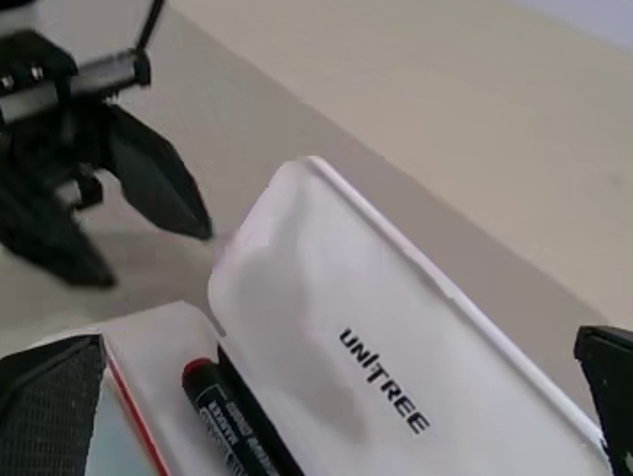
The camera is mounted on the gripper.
Euclidean distance the surface at x=114, y=80 to the surface at x=458, y=243 ... 0.256 m
measured depth of the surface at x=458, y=243 ... 0.439 m
closer to viewer the surface at x=253, y=411 vs the surface at x=434, y=177 ... the surface at x=253, y=411
camera depth of the surface at x=114, y=80 ... 0.247 m
distance from camera to the surface at x=9, y=386 ... 0.072 m
camera-nearest of the surface at x=310, y=414 and the surface at x=29, y=218 ... the surface at x=29, y=218
the surface at x=253, y=411–the surface at x=310, y=414 distance ... 0.024 m
